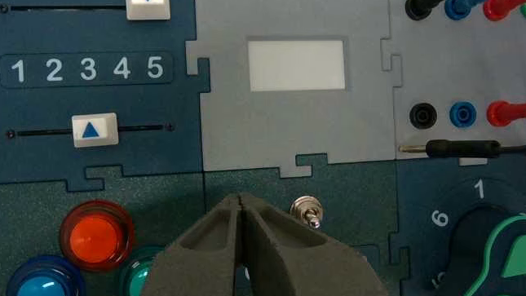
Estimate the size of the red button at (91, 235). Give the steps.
True span ~ 3.1 cm
Edges: (59, 235), (133, 235)
Span in pixels = 133 - 59 = 74 px
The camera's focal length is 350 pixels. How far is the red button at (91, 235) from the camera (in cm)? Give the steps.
Distance from the camera = focal length * true span / span in pixels = 350 * 3.1 / 74 = 14.7 cm
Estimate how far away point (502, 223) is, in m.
0.165
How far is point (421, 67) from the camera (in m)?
0.181
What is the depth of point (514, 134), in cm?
18.9
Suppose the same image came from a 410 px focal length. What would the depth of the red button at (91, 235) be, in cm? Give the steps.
Distance from the camera = focal length * true span / span in pixels = 410 * 3.1 / 74 = 17.2 cm
